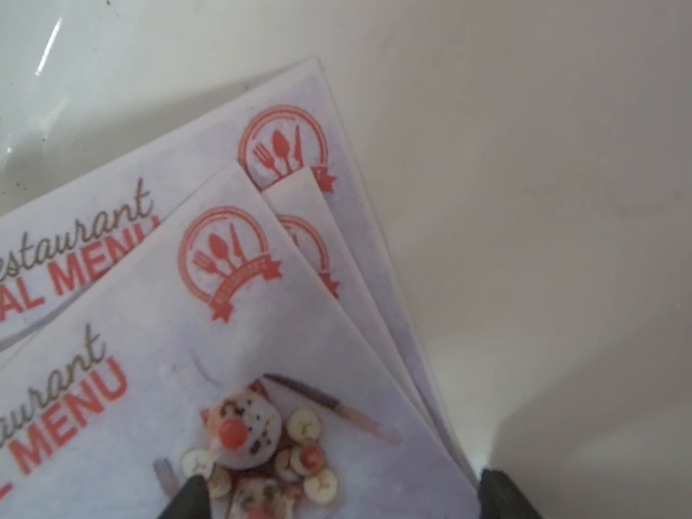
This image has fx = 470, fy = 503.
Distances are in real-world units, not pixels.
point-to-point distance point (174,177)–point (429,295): 61 millimeters
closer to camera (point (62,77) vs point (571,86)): Point (571,86)
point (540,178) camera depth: 82 millimeters
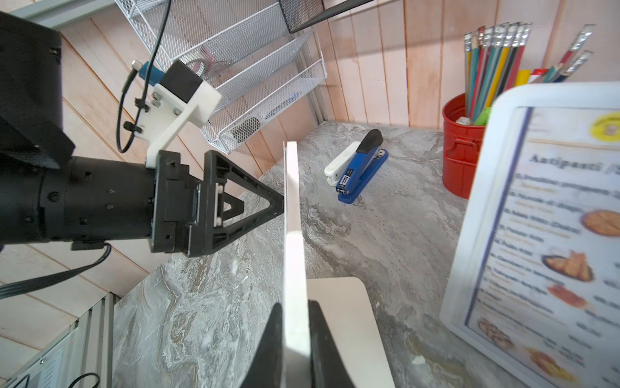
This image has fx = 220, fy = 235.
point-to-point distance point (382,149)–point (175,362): 520 millimeters
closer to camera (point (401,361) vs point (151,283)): Point (401,361)
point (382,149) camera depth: 479 millimeters
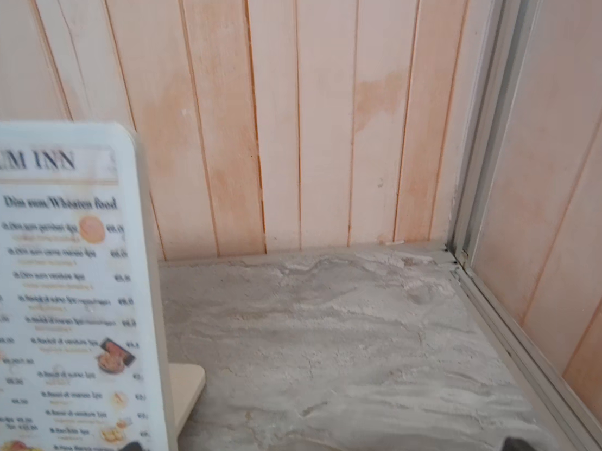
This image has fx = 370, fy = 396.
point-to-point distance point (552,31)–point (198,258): 478 millimeters
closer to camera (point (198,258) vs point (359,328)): Point (359,328)
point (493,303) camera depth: 403 millimeters
